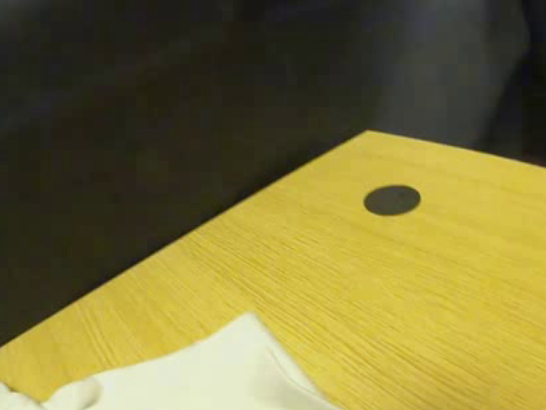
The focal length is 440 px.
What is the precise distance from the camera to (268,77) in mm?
399

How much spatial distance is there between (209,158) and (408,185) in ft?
0.622

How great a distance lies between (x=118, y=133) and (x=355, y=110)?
286mm

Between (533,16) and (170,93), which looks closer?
(170,93)

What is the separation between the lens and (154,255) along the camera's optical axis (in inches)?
15.10

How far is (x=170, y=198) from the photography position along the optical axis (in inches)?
14.95

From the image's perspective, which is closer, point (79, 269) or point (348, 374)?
point (348, 374)

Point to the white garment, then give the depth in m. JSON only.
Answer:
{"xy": [225, 407], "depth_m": 0.206}

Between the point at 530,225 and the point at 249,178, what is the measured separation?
0.268 meters

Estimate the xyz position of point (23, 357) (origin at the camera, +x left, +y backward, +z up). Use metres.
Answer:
(0.208, -0.290, -0.137)

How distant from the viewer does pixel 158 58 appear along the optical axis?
12.63 inches

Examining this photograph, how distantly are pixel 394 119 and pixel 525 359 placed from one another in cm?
41.1

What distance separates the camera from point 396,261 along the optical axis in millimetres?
301

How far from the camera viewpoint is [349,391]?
21.1 cm

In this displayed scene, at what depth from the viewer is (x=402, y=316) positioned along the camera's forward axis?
0.252 meters

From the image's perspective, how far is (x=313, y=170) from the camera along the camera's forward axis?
463 mm

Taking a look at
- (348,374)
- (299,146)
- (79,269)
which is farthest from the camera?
(299,146)

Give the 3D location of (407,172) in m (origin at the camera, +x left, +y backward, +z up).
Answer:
(-0.136, -0.419, 0.040)
